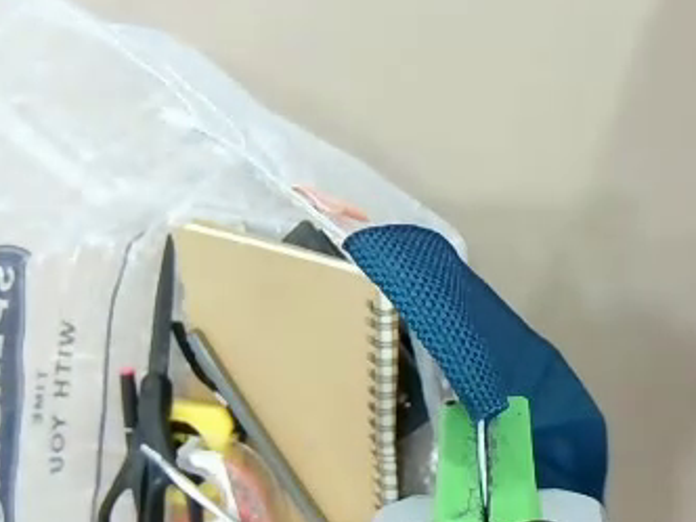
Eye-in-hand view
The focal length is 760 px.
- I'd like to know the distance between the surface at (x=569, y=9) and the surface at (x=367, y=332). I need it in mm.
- 196 millimetres
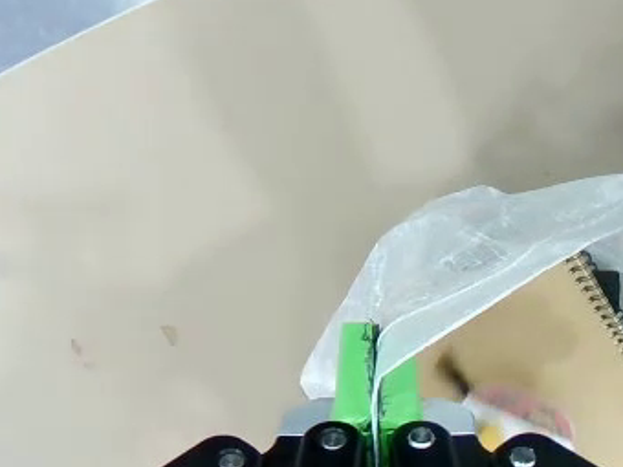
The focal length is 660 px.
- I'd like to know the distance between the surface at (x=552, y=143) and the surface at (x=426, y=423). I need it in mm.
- 326 millimetres
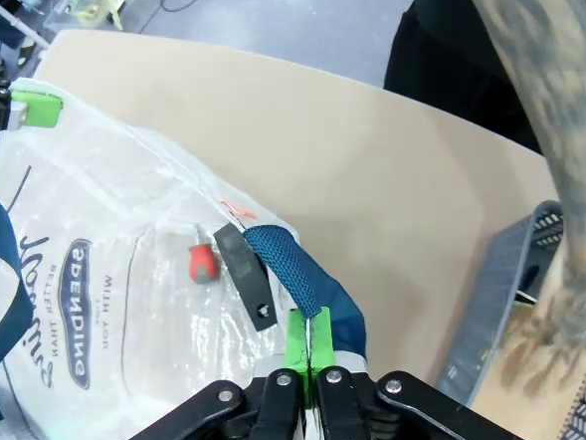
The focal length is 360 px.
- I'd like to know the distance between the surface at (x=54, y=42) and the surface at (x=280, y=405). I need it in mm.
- 764 millimetres
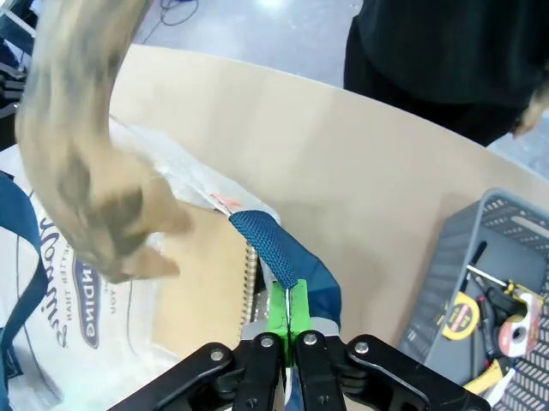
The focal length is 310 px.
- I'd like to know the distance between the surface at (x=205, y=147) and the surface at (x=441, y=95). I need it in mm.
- 323 millimetres
